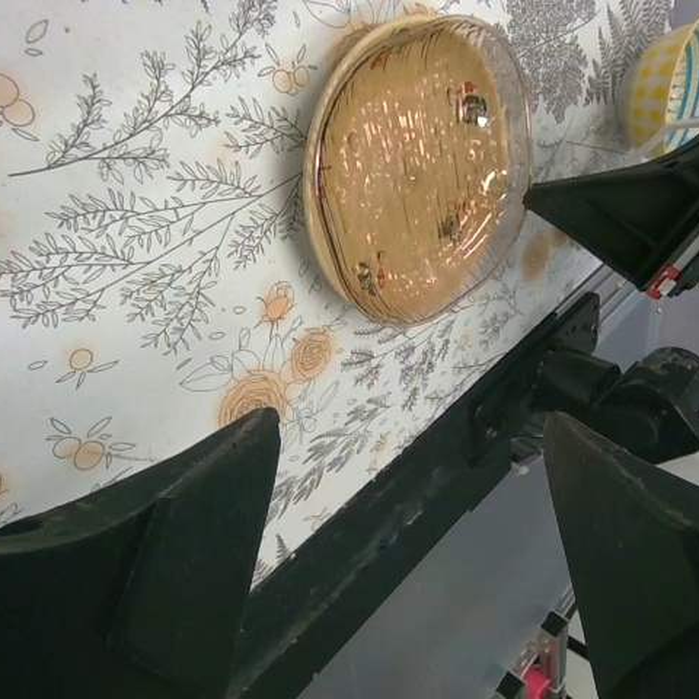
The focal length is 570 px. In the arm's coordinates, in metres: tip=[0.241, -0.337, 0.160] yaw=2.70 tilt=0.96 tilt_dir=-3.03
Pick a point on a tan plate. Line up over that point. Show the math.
Tan plate: at (418, 156)
Spot straight below the gripper: (149, 306)
Offset right in the picture: about 0.150 m
Offset up in the picture: about 0.046 m
Picture right, in the arm's axes = (cos(yaw), sin(yaw)) = (cos(2.70), sin(2.70)) = (-0.904, 0.427)
Picture up, in the arm's axes = (-sin(yaw), cos(yaw)) = (-0.427, -0.904)
Move = offset right * picture right + offset up * picture up = 0.150 * (-0.904, 0.427) + 0.046 * (-0.427, -0.904) = (-0.155, 0.022) m
Target = tip + move = (0.241, -0.337) + (-0.155, 0.022) = (0.086, -0.315) m
Distance to move = sqrt((-0.155)^2 + 0.022^2) = 0.157 m
Lined up before moving (within 0.02 m)? 0.157 >= 0.02, so no
